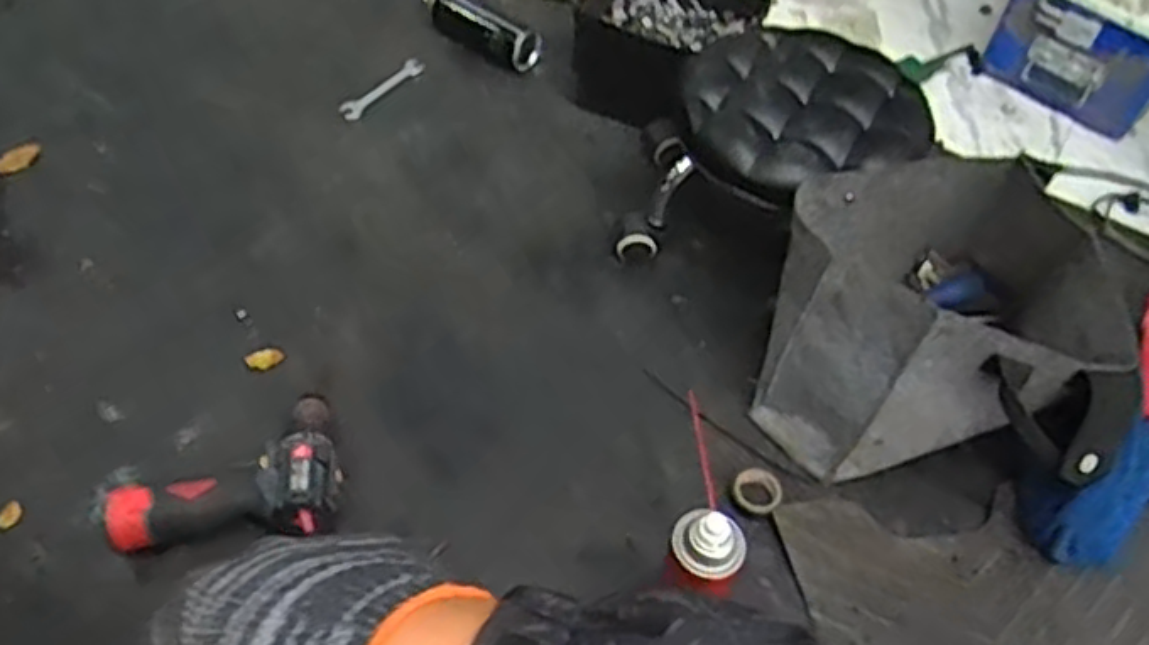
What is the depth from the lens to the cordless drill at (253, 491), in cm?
92.0
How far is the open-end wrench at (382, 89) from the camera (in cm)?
128.3
